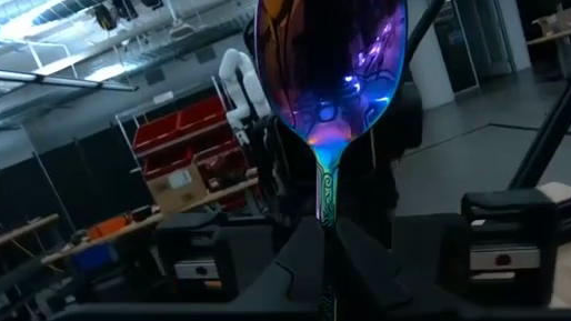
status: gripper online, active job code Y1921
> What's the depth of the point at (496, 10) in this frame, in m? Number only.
5.30
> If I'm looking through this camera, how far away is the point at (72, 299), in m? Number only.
2.50
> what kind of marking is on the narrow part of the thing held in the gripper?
it has an engraved swirly, scroll-like pattern.
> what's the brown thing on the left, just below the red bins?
a cardboard box
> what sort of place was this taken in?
it looks like an indoor workshop or lab with benches and shelving.
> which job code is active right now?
the active job code is Y1921.
